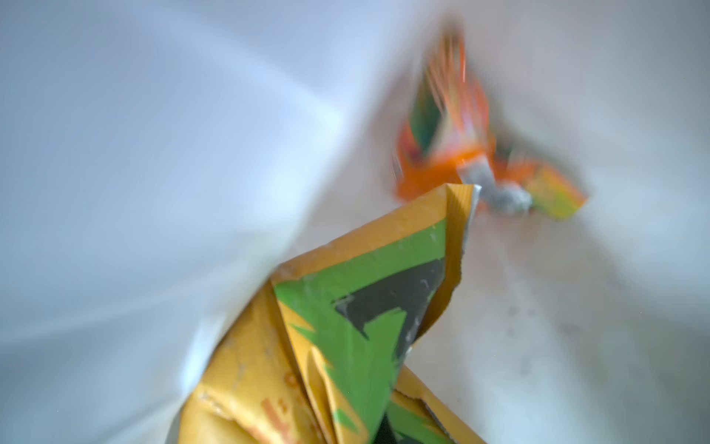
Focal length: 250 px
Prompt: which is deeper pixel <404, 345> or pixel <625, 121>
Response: pixel <625, 121>

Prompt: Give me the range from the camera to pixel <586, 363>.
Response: 22.1 centimeters

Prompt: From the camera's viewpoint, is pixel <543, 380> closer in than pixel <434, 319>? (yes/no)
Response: no

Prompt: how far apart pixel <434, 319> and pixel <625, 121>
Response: 31.5 centimeters

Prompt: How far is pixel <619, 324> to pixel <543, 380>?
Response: 8.0 centimeters

